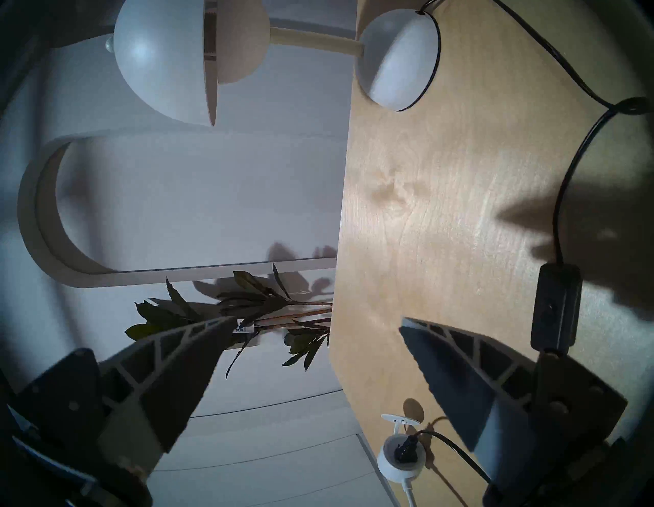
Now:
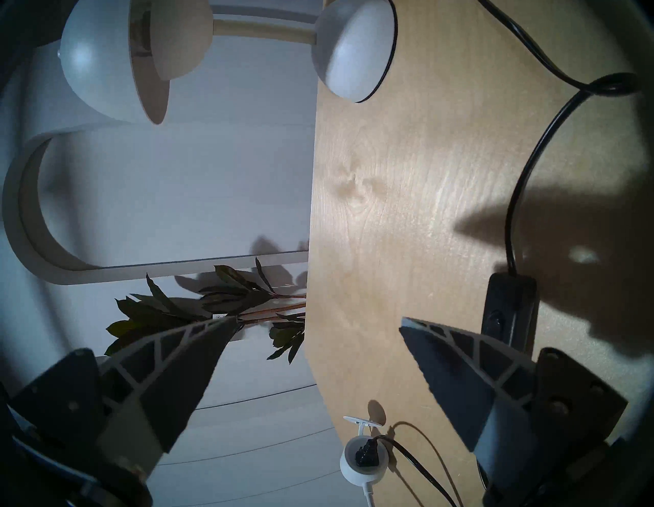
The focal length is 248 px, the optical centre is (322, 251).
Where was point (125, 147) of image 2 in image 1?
[146, 153]
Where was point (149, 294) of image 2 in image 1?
[168, 298]
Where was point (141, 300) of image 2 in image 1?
[159, 304]
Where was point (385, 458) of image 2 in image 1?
[423, 455]
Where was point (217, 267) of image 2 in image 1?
[235, 273]
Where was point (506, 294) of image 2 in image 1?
[557, 282]
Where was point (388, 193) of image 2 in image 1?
[432, 196]
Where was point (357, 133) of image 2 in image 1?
[397, 140]
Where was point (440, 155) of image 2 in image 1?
[487, 160]
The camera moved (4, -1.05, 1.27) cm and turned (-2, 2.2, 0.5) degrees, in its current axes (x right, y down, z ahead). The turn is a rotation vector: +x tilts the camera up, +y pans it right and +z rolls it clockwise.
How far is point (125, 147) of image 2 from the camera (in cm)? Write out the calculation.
Same point in image 1: (146, 153)
Lens distortion: too large to triangulate
Depth ~ 116.9 cm
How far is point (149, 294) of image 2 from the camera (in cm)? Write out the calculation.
Same point in image 1: (168, 298)
Lens distortion: too large to triangulate
Depth ~ 127.5 cm
